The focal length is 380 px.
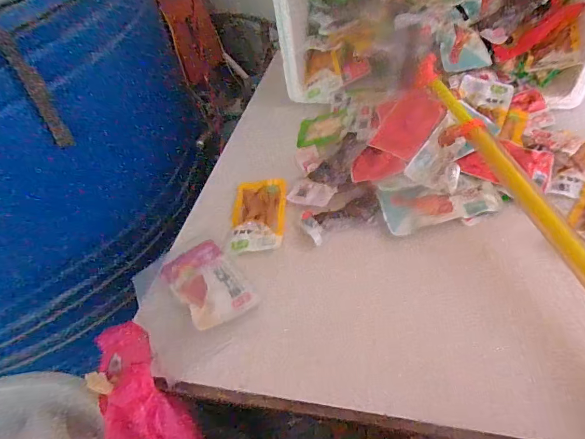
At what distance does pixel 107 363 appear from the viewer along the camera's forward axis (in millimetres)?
466

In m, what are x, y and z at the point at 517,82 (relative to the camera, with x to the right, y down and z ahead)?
(0.390, -0.238, 0.638)

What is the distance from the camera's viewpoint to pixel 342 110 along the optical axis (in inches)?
26.83

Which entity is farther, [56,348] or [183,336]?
[56,348]

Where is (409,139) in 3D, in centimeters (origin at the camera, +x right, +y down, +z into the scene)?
(17.8, -12.0, 56.7)

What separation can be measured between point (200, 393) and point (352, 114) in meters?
0.489

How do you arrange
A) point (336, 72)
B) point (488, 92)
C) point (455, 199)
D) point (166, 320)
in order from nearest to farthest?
point (166, 320) → point (455, 199) → point (488, 92) → point (336, 72)

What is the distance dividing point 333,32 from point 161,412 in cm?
65.5

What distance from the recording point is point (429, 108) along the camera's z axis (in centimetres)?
57.8

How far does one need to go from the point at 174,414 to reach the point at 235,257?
195 mm

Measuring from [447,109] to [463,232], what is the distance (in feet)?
0.625

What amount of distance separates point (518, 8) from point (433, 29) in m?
0.154

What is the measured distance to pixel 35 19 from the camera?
1.870 ft

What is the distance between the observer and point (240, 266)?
0.511 meters

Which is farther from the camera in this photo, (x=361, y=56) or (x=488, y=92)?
(x=361, y=56)

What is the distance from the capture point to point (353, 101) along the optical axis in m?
0.685

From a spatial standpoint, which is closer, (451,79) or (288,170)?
(451,79)

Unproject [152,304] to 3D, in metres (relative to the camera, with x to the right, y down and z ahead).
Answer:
(-0.175, 0.107, 0.492)

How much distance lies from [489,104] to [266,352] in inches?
19.75

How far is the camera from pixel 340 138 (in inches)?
24.69

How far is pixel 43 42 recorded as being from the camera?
583mm

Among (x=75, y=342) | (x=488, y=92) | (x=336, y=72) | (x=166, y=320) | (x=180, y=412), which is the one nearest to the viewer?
(x=180, y=412)

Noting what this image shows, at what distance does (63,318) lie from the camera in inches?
30.11
